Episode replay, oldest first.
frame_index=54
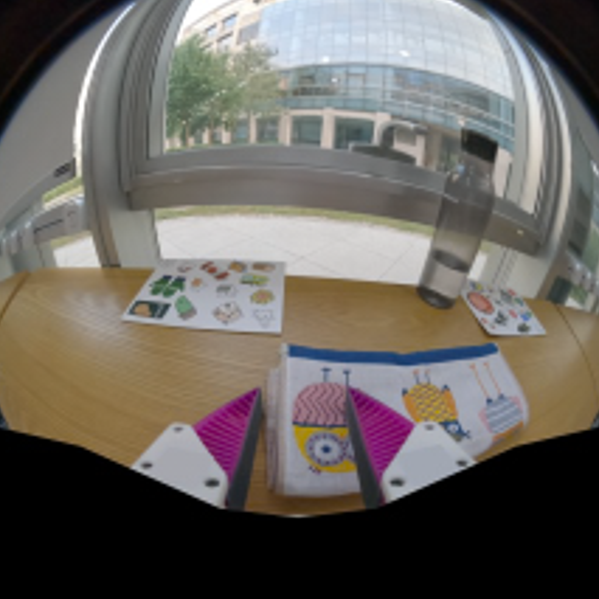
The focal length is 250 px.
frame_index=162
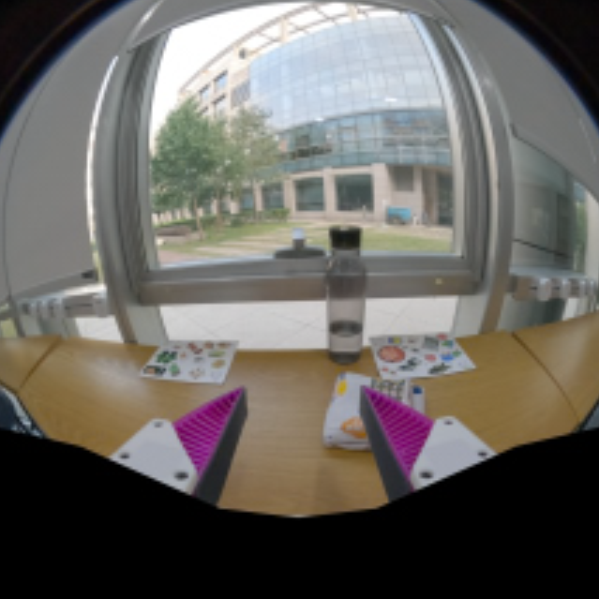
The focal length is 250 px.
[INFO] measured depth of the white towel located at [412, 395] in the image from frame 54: 19.3 cm
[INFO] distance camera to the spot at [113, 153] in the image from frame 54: 25.9 cm
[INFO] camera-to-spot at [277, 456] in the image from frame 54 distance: 14.8 cm
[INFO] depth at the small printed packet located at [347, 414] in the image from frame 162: 31.0 cm
